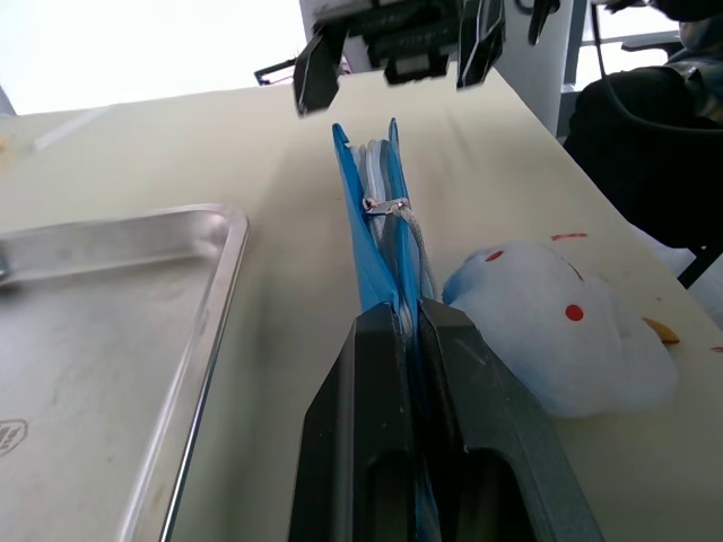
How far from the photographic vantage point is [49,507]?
0.544ft

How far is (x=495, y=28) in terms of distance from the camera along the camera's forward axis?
0.18m

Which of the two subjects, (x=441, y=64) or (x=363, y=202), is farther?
(x=441, y=64)

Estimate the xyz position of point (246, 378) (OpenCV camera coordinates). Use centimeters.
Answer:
(-5.1, 4.9, 20.1)

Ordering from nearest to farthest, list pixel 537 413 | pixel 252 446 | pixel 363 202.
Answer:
pixel 537 413
pixel 363 202
pixel 252 446

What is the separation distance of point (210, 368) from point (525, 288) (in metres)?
0.12

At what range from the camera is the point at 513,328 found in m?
0.14

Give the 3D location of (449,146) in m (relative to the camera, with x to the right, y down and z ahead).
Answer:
(0.077, -0.107, 0.386)

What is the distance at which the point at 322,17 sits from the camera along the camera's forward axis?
0.23 m

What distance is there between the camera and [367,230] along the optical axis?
4.72 inches

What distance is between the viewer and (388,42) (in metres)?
0.24

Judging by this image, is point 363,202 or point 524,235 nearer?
point 363,202

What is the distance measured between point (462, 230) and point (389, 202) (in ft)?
0.51

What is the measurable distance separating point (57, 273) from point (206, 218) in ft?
0.38

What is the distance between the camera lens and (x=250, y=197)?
0.35 metres

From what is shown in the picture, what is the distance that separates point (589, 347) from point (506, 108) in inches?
14.17

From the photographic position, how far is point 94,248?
30.7 centimetres

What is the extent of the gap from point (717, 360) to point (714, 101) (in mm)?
936

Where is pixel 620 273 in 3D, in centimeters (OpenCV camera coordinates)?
(13.2, 0.2, 22.3)

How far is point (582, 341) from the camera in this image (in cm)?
14.0

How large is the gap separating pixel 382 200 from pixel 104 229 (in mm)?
249

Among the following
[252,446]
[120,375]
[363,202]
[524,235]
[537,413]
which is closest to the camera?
[537,413]

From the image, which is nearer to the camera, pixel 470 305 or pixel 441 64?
pixel 470 305
